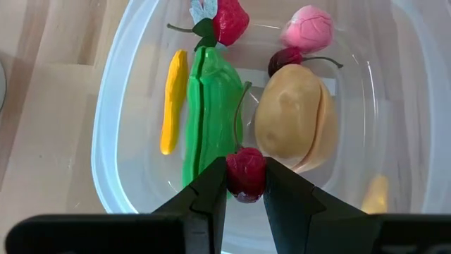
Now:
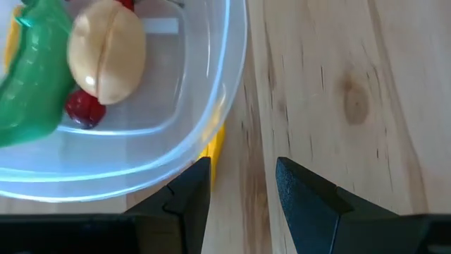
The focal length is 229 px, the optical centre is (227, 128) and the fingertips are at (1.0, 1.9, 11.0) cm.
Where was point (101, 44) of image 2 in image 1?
[313, 121]
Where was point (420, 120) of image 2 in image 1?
out of view
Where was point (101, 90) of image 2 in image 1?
[303, 166]
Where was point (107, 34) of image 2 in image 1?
[320, 110]
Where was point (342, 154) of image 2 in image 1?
out of view
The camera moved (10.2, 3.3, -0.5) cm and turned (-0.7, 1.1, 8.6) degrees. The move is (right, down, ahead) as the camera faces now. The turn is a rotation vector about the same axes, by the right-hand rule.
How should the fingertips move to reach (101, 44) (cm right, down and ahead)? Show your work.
In image 1: (313, 121)
Lens distortion: small
With the camera's turn undone = (313, 121) rotated by (0.7, -1.1, -8.6) degrees = (306, 106)
Disparity in x = 306 - 101 = 205 px
Pixels from centre = 306 - 227 = 79 px
Depth = (focal length × move right - pixels from centre × move ahead) / disparity = (229 × 10.2 - 79 × (-0.5)) / 205 = (2335.8 - (-39.5)) / 205 = 2375.3 / 205 = 11.6 cm
Right of the camera = (x - centre x) × depth / focal length = (101 - 227) × 11.6 / 229 = -6.4 cm
Down from the camera = (y - centre y) × depth / focal length = (44 - 128) × 11.6 / 229 = -4.3 cm
Offset = (right, down, depth) - fingertips = (-6.4, -4.3, 11.6) - (1.0, 1.9, 11.0) = (-7.4, -6.2, 0.6) cm
Between the fingers? no
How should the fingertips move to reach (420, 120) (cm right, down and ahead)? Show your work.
In image 1: out of view, so can't triangulate
Estimated depth ≈ 16.4 cm
Right of the camera ≈ 14.0 cm
Down from the camera ≈ -0.6 cm
Offset = (right, down, depth) - fingertips = (14.0, -0.6, 16.4) - (1.0, 1.9, 11.0) = (13.0, -2.5, 5.4) cm
Between the fingers? no
